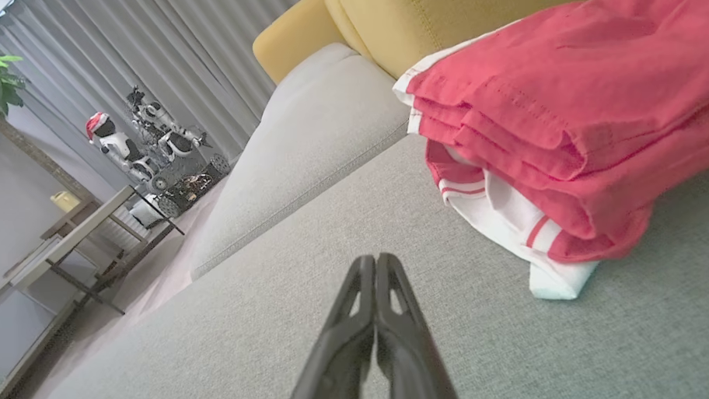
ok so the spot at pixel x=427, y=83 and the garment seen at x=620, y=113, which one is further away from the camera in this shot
spot at pixel x=427, y=83
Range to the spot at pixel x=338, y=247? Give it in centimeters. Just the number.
32.0
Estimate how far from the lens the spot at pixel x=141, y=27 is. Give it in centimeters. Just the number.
348.9
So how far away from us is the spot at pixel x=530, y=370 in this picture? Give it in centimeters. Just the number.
15.6
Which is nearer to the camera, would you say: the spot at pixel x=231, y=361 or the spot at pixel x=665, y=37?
spot at pixel x=665, y=37
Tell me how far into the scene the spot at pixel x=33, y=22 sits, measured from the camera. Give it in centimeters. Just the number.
340.0
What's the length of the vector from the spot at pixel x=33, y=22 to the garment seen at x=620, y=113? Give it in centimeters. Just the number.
454.5
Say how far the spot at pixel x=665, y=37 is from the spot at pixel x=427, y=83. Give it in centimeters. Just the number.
12.1
